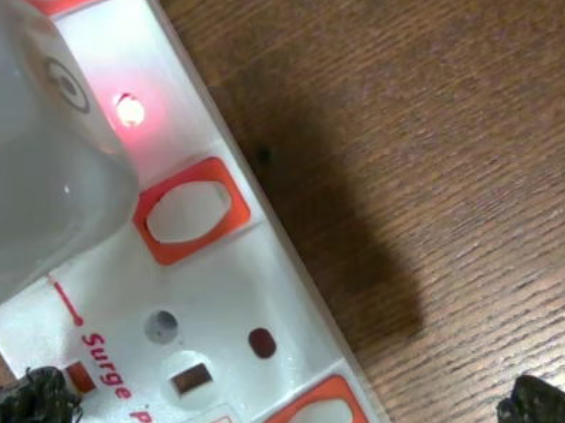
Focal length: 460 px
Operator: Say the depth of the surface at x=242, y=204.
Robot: 98 millimeters
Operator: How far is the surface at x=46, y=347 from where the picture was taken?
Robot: 100 millimeters
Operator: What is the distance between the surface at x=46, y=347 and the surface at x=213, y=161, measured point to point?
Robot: 55 millimeters
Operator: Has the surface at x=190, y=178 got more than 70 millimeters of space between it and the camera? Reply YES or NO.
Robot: YES
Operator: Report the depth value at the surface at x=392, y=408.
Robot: 120 millimeters
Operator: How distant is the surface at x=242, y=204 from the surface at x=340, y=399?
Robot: 48 millimeters
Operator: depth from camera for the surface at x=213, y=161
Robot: 97 millimeters
